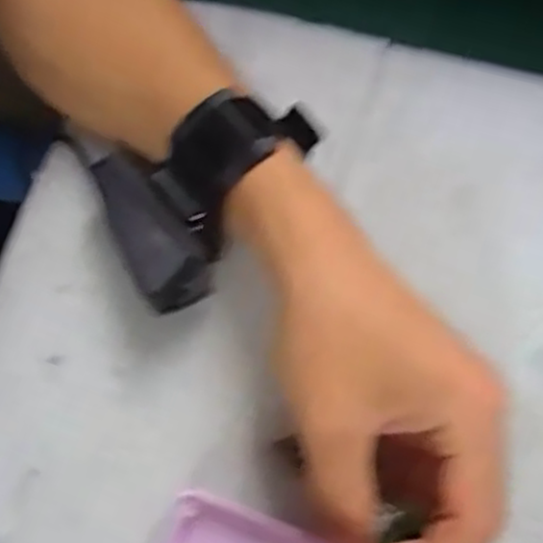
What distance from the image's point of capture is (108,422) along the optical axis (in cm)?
30.3

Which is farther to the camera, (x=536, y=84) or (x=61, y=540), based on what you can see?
(x=536, y=84)

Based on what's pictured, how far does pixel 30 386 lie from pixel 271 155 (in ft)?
0.452

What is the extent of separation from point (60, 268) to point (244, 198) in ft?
0.314

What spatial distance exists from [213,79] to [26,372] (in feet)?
0.478

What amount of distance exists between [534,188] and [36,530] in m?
0.263

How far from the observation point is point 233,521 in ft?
0.925

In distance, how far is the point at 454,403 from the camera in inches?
9.48

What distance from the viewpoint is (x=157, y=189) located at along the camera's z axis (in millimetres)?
302

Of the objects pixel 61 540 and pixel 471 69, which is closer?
pixel 61 540

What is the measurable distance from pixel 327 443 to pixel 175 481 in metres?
0.080

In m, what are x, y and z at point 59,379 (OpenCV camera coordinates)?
(-0.089, 0.045, 0.305)

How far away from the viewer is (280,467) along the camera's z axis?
304 mm

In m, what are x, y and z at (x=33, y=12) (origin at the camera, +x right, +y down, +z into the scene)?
(-0.106, -0.115, 0.319)

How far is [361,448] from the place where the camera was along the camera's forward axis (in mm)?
247

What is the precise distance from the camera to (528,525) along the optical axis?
0.970ft

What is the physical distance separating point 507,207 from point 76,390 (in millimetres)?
211

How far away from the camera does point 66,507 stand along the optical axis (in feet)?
0.946

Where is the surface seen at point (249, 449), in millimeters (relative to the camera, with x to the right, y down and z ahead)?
(-10, 73, 306)

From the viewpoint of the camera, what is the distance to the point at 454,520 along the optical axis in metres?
0.242
